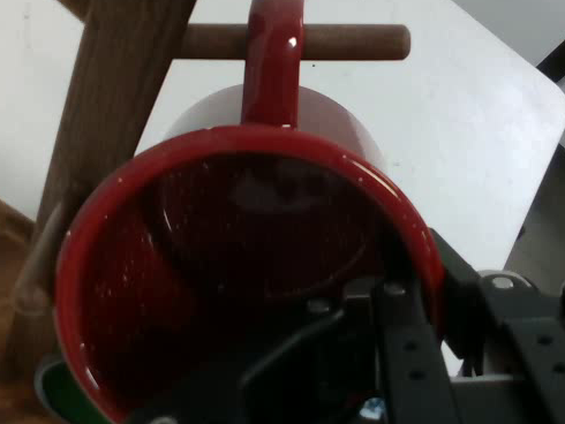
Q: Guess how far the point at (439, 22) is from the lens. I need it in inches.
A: ~26.2 in
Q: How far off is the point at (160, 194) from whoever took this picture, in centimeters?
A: ~22.2 cm
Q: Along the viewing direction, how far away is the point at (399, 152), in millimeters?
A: ~562 mm
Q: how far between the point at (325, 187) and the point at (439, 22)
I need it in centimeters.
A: ~49.5 cm
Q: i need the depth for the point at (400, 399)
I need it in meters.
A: ~0.106 m
